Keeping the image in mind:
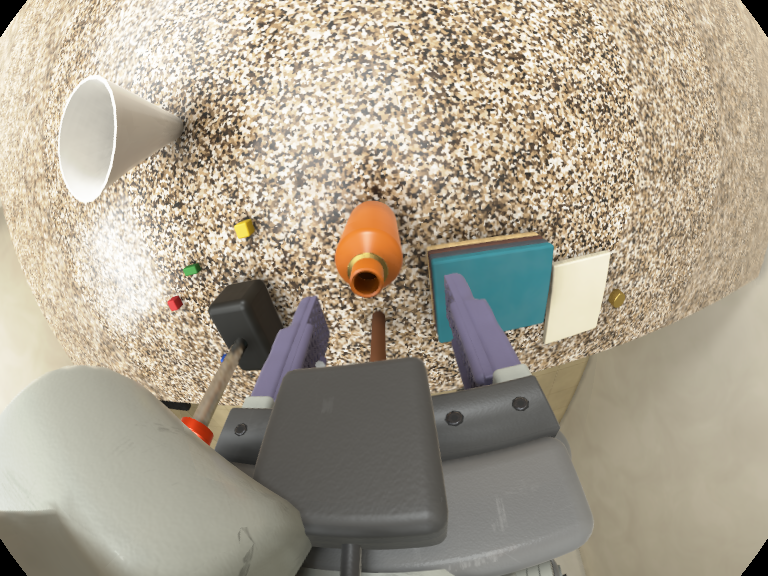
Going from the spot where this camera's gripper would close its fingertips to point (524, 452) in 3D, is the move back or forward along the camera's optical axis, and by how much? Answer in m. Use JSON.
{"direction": "back", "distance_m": 0.109}

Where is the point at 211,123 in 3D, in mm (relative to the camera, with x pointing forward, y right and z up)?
(213, -180, 171)

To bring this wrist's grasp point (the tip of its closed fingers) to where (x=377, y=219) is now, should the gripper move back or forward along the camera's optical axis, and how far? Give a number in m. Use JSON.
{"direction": "forward", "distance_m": 0.043}

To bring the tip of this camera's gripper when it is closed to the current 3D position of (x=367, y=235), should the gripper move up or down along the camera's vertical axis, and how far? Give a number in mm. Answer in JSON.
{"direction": "up", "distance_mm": 44}

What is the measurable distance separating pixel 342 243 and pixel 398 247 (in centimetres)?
3.8

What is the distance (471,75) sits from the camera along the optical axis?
19.9 centimetres

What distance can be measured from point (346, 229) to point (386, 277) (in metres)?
0.052

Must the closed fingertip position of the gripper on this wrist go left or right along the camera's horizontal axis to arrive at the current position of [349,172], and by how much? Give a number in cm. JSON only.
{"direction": "left", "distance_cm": 3.3}

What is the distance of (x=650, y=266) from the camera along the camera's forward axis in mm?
297

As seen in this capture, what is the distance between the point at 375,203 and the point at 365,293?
0.378 feet

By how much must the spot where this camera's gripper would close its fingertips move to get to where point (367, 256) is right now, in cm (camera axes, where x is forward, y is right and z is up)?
(1.3, -1.0, 3.0)

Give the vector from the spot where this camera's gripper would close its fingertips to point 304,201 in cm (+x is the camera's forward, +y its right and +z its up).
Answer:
(10.4, -8.0, 9.7)

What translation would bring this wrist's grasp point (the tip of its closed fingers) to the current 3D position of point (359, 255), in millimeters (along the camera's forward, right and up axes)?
(13, -15, 30)

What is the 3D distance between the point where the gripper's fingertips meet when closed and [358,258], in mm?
35

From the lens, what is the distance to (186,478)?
19mm

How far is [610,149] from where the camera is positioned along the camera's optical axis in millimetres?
221

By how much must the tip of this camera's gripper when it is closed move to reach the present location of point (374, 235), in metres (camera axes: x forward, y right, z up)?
(0.020, -0.006, 0.044)

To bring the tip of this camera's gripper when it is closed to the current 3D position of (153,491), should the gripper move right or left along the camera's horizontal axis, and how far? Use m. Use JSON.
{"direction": "left", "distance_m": 0.022}

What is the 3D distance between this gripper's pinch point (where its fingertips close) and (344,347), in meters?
0.216

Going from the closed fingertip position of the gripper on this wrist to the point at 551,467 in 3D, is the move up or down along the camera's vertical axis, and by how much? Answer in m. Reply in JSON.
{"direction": "down", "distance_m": 0.028}
